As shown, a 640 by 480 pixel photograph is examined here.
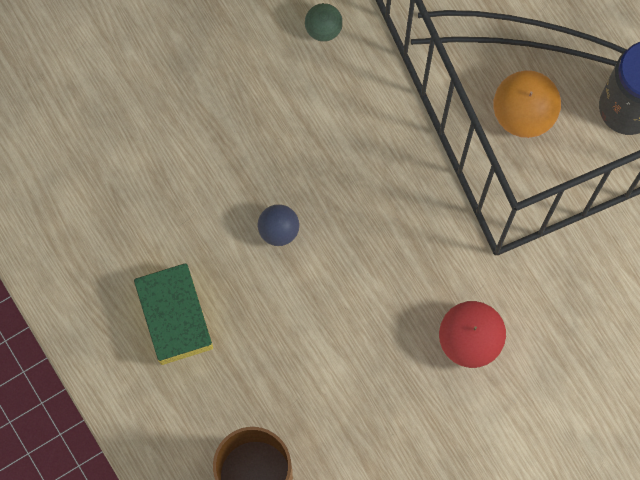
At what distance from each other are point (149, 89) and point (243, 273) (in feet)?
0.721

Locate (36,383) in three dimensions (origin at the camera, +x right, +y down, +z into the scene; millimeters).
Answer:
(-419, 212, 2986)

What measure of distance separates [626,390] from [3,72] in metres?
0.723

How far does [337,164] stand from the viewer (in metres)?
2.093

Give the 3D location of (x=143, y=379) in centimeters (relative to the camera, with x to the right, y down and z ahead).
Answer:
(-17.9, 14.1, 204.6)

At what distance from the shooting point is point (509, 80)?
2058mm

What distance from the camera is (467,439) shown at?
80.06 inches

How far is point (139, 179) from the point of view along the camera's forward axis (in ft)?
6.857

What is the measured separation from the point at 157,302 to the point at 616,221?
47.9 cm

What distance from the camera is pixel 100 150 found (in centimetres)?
209.6

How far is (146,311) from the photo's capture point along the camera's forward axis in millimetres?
2025

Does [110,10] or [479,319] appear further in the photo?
[110,10]

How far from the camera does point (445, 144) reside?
2.090 metres

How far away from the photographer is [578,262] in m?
2.072

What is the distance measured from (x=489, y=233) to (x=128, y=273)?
1.221 feet
